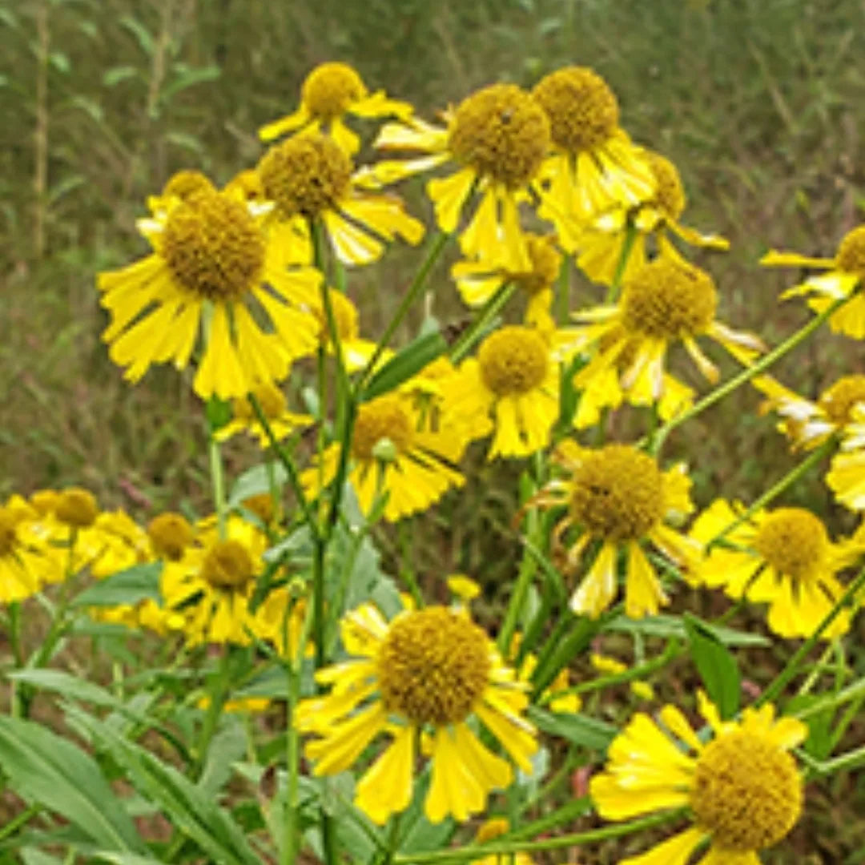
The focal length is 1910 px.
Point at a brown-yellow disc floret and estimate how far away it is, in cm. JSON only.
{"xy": [433, 666], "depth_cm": 25.9}
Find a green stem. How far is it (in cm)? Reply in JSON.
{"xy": [747, 372], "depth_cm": 29.1}
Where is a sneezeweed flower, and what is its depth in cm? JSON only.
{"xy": [417, 704], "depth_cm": 26.1}
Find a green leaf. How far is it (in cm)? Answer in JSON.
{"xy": [714, 665], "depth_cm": 26.7}
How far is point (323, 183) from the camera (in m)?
0.28
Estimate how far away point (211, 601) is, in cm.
34.1
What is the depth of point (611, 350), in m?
0.31
